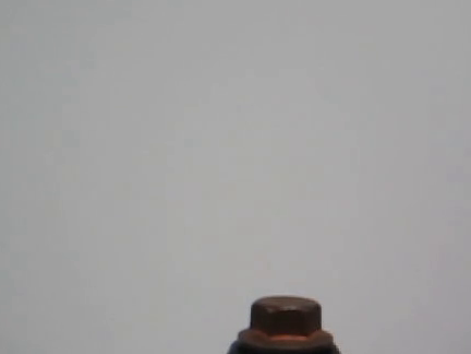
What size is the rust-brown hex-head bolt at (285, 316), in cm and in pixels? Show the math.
Physical size ≈ 1.5 cm
Endpoints: (251, 316), (321, 316)
Size in the image = 321 - 251 = 70 px
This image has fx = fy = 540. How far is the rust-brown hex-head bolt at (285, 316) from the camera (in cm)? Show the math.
Depth = focal length * physical size / size in the image = 540 * 1.5 / 70 = 11.6 cm
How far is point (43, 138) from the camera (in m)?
0.666
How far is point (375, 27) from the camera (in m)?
0.601
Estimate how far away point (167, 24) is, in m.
0.620
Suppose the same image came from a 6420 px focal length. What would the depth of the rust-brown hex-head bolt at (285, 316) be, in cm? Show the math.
Depth = focal length * physical size / size in the image = 6420 * 1.5 / 70 = 137.6 cm
